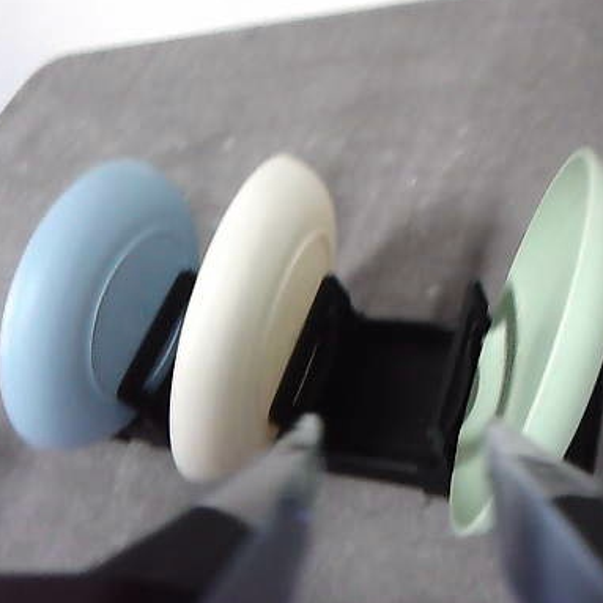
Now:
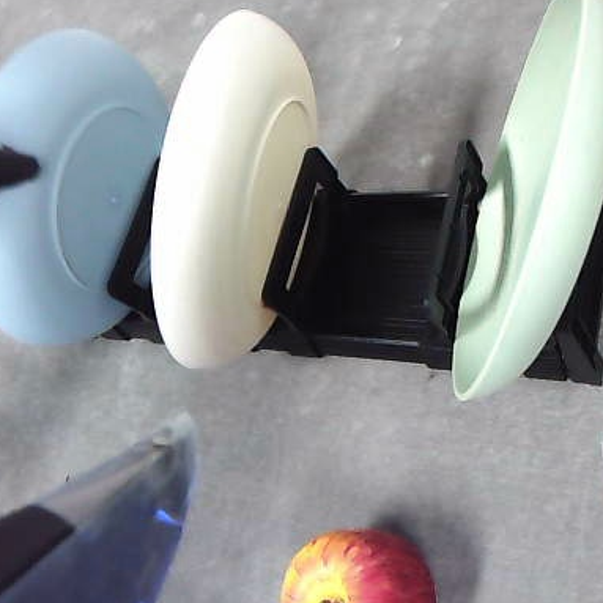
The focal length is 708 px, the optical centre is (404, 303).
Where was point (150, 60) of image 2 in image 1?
[180, 177]
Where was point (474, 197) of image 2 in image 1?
[479, 333]
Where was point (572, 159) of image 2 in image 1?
[578, 320]
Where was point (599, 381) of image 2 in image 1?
hidden
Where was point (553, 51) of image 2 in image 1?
[560, 211]
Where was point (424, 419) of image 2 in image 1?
[417, 548]
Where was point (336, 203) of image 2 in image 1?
[346, 326]
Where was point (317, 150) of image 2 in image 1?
[333, 278]
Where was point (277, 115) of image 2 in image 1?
[303, 248]
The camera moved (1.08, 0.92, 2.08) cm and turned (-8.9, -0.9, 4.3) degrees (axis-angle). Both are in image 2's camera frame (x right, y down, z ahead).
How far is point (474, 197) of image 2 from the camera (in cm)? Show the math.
In image 1: (479, 333)
Lens distortion: small
With the camera's turn undone = (479, 333) rotated by (8.9, 0.9, -4.3) degrees = (489, 217)
Disparity in y = 217 - 197 = 20 px
Pixels from centre = 217 - 303 = -86 px
Depth = (focal length * move down - pixels from centre * move ahead) / disparity = (708 * 0.92 - (-86) * 2.08) / 20 = (651.36 - (-178.88)) / 20 = 830.24 / 20 = 41.5 cm
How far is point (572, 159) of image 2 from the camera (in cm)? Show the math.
In image 1: (578, 320)
Lens distortion: small
With the camera's turn undone = (578, 320) rotated by (8.9, 0.9, -4.3) degrees = (588, 196)
Disparity in y = 196 - 159 = 37 px
Pixels from centre = 196 - 303 = -107 px
Depth = (focal length * move down - pixels from centre * move ahead) / disparity = (708 * 0.92 - (-107) * 2.08) / 37 = (651.36 - (-222.56)) / 37 = 873.92 / 37 = 23.6 cm
